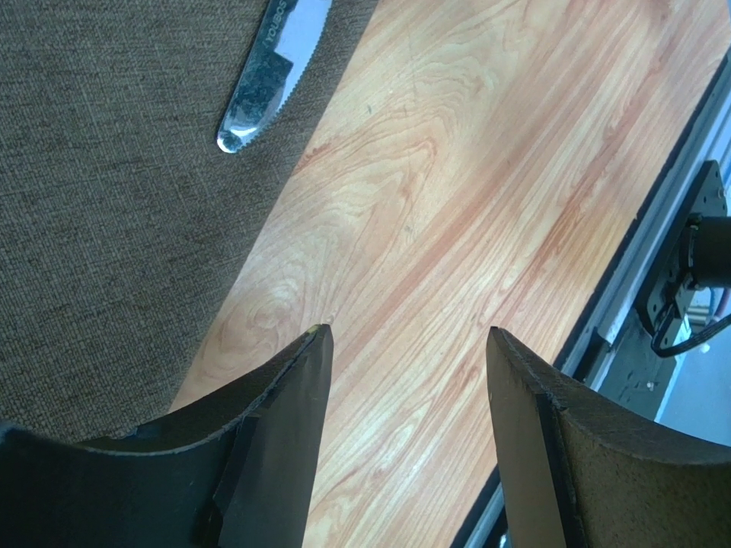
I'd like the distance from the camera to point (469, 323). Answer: Somewhere near 25.6 centimetres.
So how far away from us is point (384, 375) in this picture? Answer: Roughly 22.2 centimetres from the viewpoint.
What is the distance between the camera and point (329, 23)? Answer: 19.0 centimetres, roughly.
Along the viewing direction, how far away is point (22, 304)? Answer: Maybe 14.0 centimetres.
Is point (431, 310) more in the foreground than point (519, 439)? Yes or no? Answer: No
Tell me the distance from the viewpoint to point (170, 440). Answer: 6.9 centimetres from the camera.
